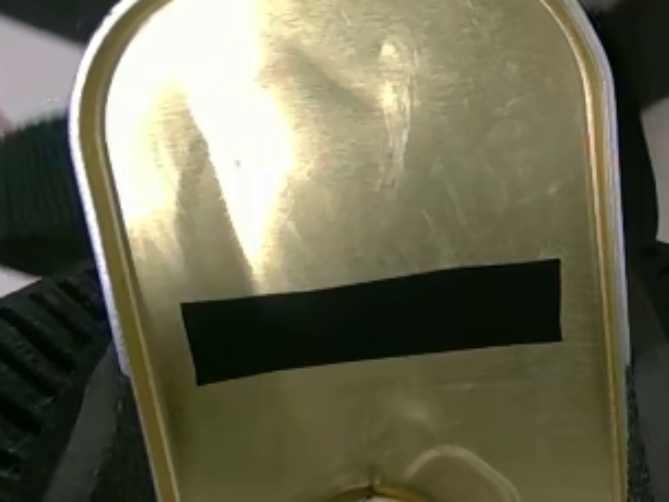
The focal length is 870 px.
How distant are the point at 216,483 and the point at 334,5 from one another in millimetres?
53

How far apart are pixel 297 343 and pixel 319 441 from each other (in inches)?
0.45

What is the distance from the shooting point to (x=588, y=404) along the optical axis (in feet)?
0.308

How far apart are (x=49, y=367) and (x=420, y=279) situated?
0.040 meters

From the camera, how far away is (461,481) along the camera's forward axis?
0.097 metres

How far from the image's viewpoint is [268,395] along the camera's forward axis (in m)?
0.097

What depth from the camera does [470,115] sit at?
0.295 feet

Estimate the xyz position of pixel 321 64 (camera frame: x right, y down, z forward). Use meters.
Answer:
(-0.001, -0.019, 0.090)

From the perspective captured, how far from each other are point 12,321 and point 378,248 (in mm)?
42

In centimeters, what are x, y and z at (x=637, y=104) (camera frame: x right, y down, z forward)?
(8.4, -4.1, 22.9)

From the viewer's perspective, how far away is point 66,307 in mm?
105

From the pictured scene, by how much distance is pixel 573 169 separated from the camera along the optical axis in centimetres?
9.0

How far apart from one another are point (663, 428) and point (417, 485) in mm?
30

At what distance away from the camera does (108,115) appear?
0.093m

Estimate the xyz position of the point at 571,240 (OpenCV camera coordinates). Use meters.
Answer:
(0.026, -0.001, 0.091)

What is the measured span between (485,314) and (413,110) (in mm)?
23

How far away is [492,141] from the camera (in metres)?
0.090

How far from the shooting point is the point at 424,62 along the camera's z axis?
0.089 meters
